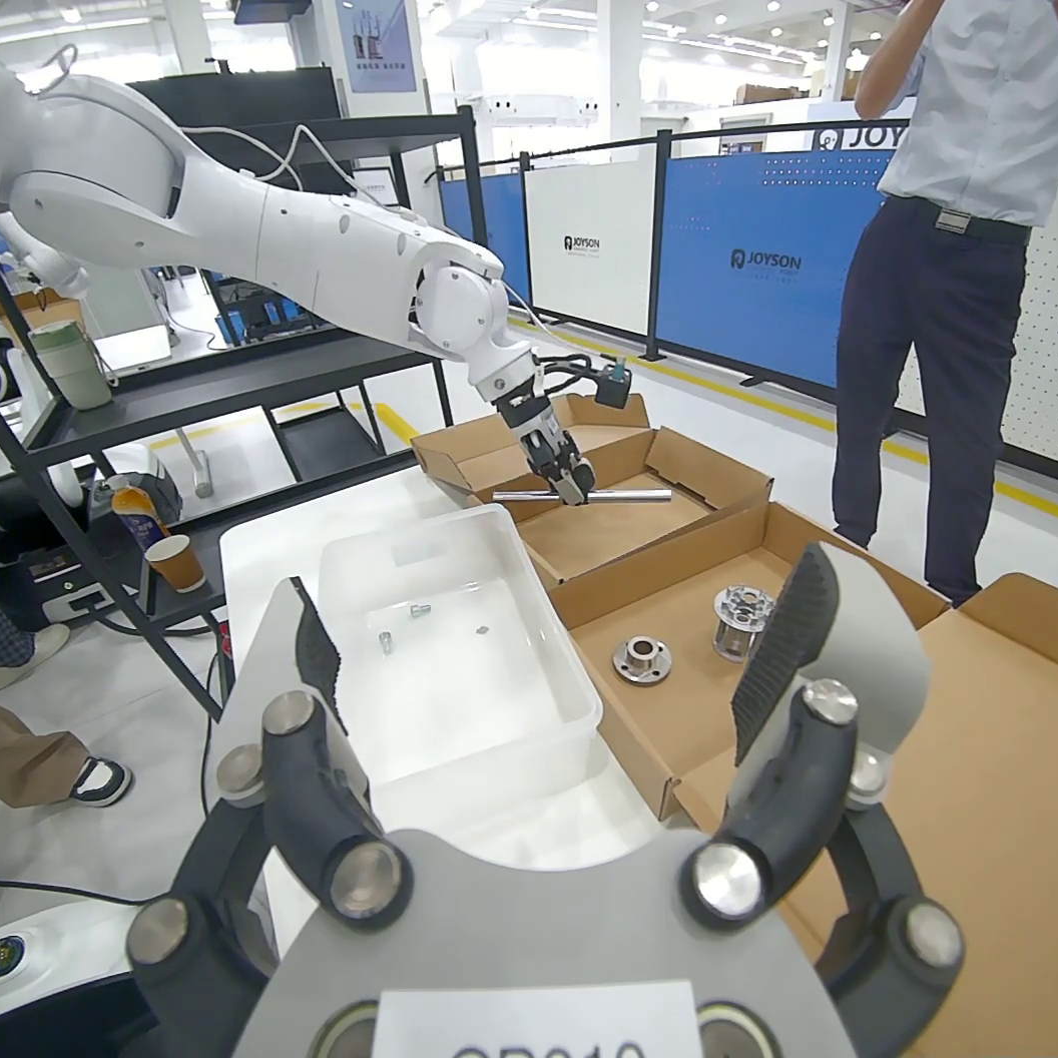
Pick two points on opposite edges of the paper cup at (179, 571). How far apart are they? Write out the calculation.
Real size ≈ 11.2 cm
Edges: (162, 539), (189, 591)
Size in pixels = √((189 - 162)² + (591 - 539)²) = 59 px
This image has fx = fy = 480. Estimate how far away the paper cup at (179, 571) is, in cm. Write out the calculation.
Depth = focal length × real size / size in pixels = 480 × 11.2 / 59 = 91.1 cm
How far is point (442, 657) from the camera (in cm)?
47.0
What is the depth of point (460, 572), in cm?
55.7
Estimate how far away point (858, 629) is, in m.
0.078
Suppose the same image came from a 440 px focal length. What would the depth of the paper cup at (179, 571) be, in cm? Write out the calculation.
Depth = focal length × real size / size in pixels = 440 × 11.2 / 59 = 83.5 cm
